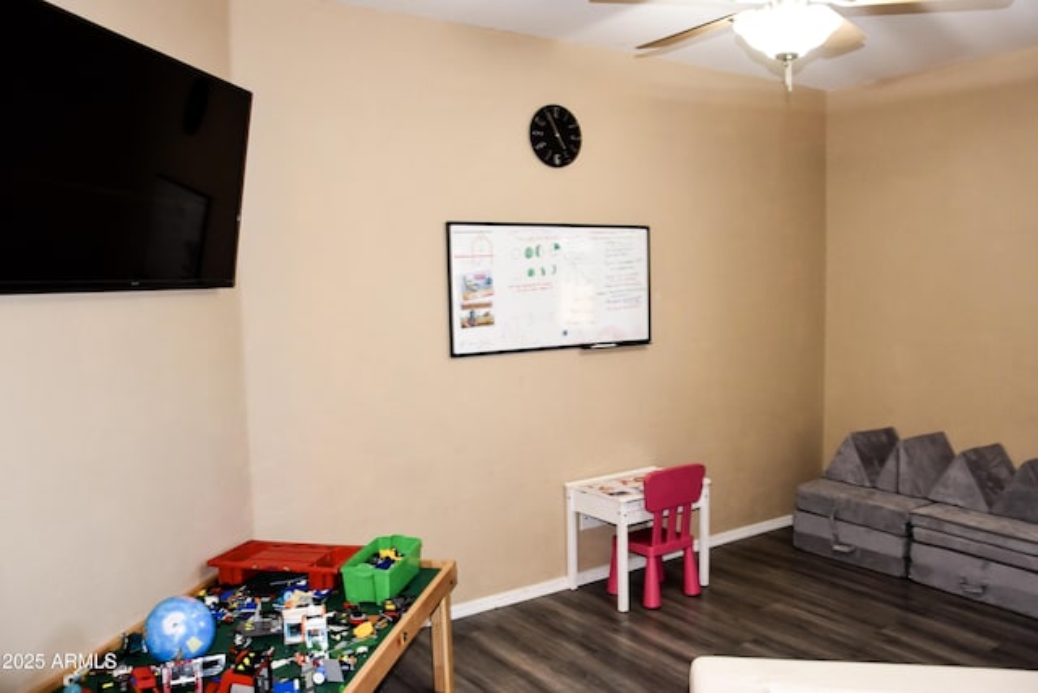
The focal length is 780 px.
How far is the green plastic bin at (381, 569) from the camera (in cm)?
258.2
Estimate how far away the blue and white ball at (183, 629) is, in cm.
216.0
